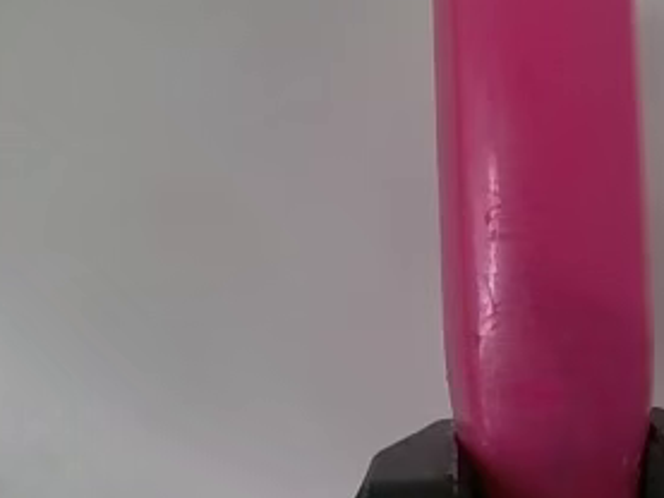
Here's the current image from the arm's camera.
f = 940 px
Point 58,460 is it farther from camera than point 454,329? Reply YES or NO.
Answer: YES
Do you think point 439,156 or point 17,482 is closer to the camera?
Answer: point 439,156
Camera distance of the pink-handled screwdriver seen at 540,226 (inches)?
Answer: 3.3
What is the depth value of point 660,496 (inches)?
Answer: 3.1
